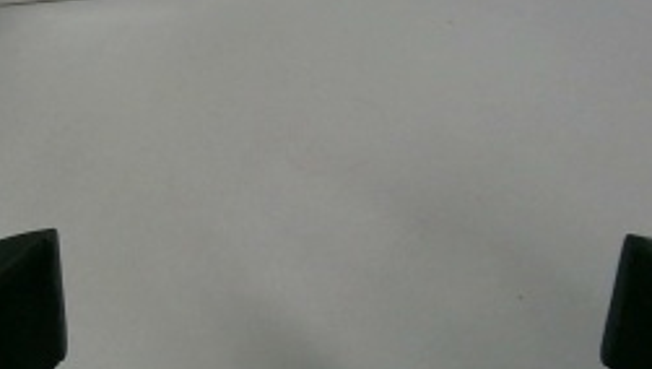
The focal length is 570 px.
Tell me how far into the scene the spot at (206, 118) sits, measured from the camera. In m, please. Approx. 0.236 m.
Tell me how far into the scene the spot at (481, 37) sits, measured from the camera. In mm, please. Approx. 225 mm.
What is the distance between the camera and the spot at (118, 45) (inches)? Approx. 11.3 in.
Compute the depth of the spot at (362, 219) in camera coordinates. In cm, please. Approx. 18.8 cm.
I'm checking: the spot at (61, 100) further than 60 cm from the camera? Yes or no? No.
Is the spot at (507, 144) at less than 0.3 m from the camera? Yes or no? Yes.
